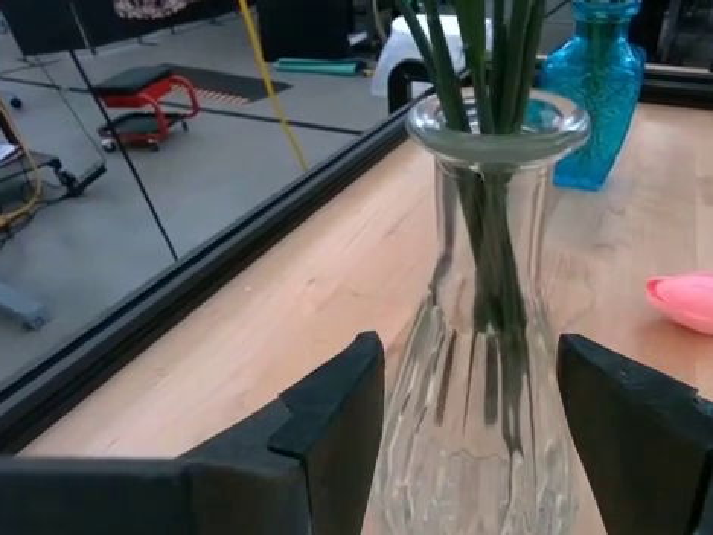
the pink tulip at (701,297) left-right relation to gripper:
Right
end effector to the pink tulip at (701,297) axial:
12.3 cm
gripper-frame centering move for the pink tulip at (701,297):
12.1 cm to the right; 3.4 cm down
